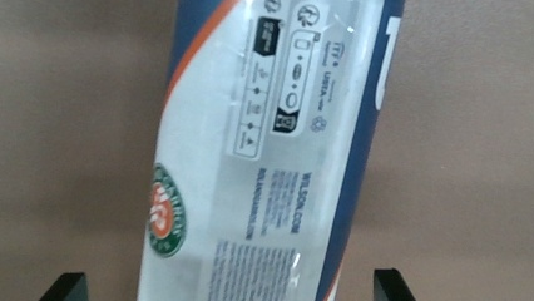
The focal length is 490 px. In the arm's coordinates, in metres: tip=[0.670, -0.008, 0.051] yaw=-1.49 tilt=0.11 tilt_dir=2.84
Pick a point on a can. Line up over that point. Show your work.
Can: at (290, 9)
Where the gripper would land: (231, 278)
Error right in the picture ~ 0.018 m
Error up in the picture ~ 0.090 m
Picture right, in the arm's axes = (cos(yaw), sin(yaw)) = (cos(-1.49), sin(-1.49)) = (0.081, -0.997)
Picture up, in the arm's axes = (-sin(yaw), cos(yaw)) = (0.997, 0.081)
Move = error right * picture right + error up * picture up = 0.018 * (0.081, -0.997) + 0.090 * (0.997, 0.081) = (0.091, -0.011) m
Target = tip + move = (0.670, -0.008) + (0.091, -0.011) = (0.761, -0.019) m
Distance to move = sqrt(0.091**2 + (-0.011)**2) = 0.092 m
Lined up to begin with (within 0.02 m)? 0.092 >= 0.02, so no
